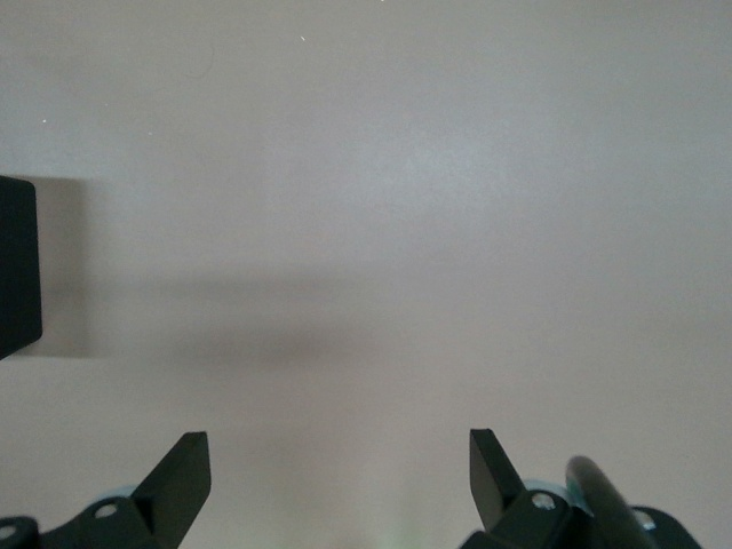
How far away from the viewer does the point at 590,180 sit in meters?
0.605

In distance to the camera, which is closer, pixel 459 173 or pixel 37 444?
pixel 459 173

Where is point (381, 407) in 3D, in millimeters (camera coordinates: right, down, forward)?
(18, 194, 651)

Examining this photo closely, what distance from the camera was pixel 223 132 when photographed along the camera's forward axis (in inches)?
23.28

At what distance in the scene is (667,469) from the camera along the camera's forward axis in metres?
0.670

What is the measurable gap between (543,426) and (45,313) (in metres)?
0.743

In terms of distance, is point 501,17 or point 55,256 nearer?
point 501,17

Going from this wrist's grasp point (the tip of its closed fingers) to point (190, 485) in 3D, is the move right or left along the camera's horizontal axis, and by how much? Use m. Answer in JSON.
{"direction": "left", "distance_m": 0.044}

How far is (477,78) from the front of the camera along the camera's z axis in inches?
22.99

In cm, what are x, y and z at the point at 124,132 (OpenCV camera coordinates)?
(-32.9, -19.4, 59.0)

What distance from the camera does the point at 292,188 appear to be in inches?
23.74

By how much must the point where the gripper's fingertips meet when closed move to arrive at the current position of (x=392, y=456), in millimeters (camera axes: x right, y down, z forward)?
(47, 212, 500)

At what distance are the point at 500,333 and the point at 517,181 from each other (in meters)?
0.215

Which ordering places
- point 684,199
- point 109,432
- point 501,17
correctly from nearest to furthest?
point 501,17 → point 684,199 → point 109,432

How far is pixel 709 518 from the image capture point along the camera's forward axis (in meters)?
0.683

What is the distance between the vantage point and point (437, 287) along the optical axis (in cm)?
62.5

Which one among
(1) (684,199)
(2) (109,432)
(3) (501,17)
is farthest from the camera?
(2) (109,432)

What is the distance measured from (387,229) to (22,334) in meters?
0.504

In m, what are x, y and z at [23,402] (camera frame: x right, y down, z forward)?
(-0.508, 0.185, 0.645)

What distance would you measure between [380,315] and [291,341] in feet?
0.437

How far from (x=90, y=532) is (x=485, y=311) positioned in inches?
22.87

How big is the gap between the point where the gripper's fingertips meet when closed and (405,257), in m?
0.467

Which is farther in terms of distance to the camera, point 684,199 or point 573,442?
point 573,442

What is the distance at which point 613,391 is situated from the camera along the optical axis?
0.650 meters

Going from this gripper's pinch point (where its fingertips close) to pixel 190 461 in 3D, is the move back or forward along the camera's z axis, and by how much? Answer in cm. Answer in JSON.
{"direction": "back", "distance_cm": 3.0}

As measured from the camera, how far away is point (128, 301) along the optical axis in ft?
2.049

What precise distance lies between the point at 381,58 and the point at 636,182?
387 millimetres
